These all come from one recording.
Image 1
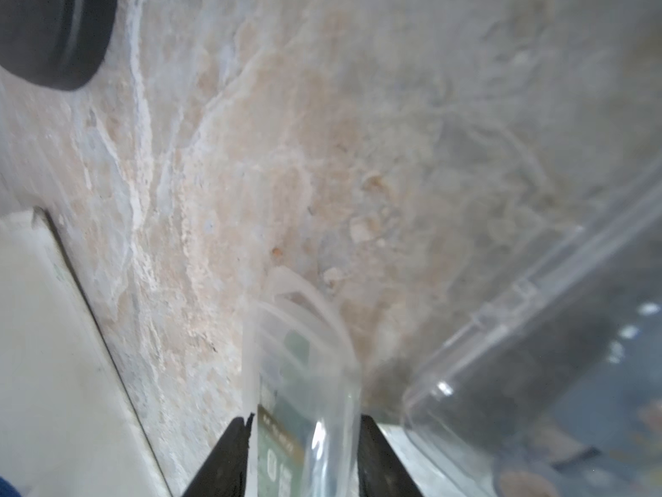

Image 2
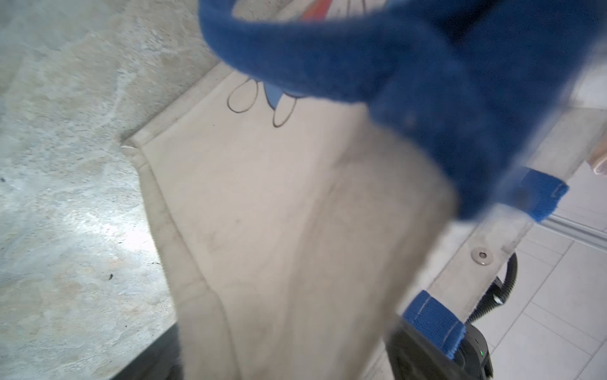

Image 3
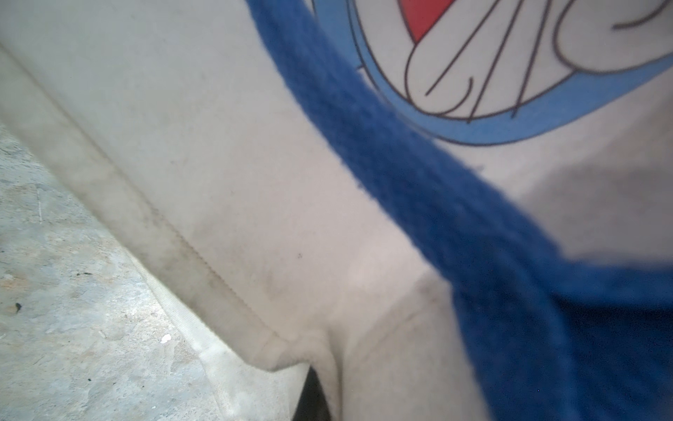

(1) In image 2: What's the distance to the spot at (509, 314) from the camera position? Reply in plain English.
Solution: The depth is 26.7 inches.
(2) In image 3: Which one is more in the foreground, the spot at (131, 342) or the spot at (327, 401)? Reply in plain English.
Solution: The spot at (327, 401), by the look of it.
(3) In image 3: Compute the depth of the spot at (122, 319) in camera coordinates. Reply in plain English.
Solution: Looks like 7.9 inches.
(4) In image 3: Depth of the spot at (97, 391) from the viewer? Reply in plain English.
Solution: Depth: 7.9 inches.
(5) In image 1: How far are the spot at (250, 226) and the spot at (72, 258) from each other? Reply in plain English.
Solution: Roughly 6.5 inches in a straight line.
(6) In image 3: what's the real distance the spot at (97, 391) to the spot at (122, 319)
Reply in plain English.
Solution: Estimated: 2.4 inches.
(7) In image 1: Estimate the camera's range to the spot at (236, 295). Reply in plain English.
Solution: Estimated at 4.4 inches.
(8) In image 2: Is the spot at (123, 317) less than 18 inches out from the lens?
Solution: yes
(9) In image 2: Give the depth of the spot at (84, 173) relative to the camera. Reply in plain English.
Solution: Roughly 7.1 inches from the viewpoint.
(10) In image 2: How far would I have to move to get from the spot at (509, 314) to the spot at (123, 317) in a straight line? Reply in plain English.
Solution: ~39.7 inches
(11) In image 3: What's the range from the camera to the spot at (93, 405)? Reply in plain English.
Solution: Somewhere near 7.9 inches.
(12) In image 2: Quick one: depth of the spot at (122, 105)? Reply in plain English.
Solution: I'd estimate 6.9 inches.
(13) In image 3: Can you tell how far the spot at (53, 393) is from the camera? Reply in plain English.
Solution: It's roughly 7.4 inches from the lens.
